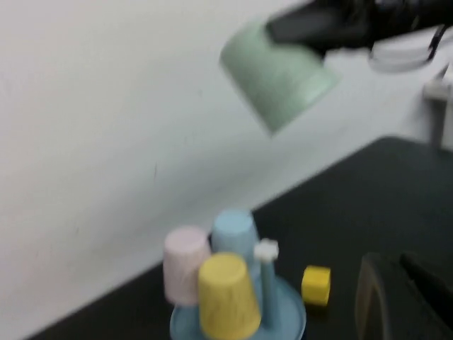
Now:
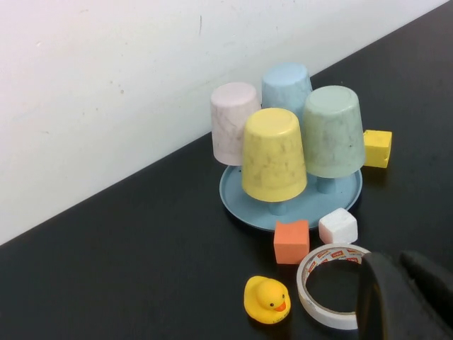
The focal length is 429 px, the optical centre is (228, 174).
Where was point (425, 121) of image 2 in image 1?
[359, 255]
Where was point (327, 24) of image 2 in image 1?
[269, 161]
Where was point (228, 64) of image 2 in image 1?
[181, 200]
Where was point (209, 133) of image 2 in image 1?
[161, 266]
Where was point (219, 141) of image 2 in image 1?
[171, 282]
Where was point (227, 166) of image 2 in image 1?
[178, 301]
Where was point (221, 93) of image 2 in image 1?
[174, 238]
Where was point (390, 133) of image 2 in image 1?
[328, 271]
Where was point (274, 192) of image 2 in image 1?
[224, 338]
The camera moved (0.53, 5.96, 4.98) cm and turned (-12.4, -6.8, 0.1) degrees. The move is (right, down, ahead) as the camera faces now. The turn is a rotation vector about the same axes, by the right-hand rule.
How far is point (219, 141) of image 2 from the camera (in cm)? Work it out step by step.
In image 1: (171, 282)
Lens distortion: small
With the camera's turn undone = (171, 282) rotated by (12.4, 6.8, -0.1) degrees = (223, 186)
Disparity in y = 186 - 141 = 45 px
Pixels from centre = 186 - 174 = 12 px
Depth = (focal length * move down - pixels from centre * move ahead) / disparity = (429 * 5.96 - 12 * 4.98) / 45 = (2556.84 - 59.76) / 45 = 2497.08 / 45 = 55.5 cm
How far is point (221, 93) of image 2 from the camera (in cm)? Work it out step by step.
In image 1: (174, 238)
Lens distortion: small
With the camera's turn undone = (174, 238) rotated by (12.4, 6.8, -0.1) degrees = (226, 144)
Disparity in y = 144 - 93 = 51 px
Pixels from centre = 144 - 174 = -30 px
Depth = (focal length * move down - pixels from centre * move ahead) / disparity = (429 * 5.96 - (-30) * 4.98) / 51 = (2556.84 - (-149.4)) / 51 = 2706.24 / 51 = 53.1 cm
